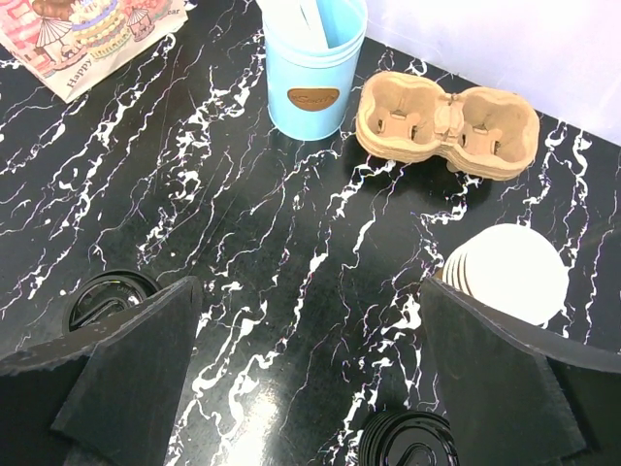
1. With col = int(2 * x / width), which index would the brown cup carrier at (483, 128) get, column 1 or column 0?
column 1
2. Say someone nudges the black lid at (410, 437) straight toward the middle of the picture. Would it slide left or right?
left
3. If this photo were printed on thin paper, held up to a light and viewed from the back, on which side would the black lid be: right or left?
left
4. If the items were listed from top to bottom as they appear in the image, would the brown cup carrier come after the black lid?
no
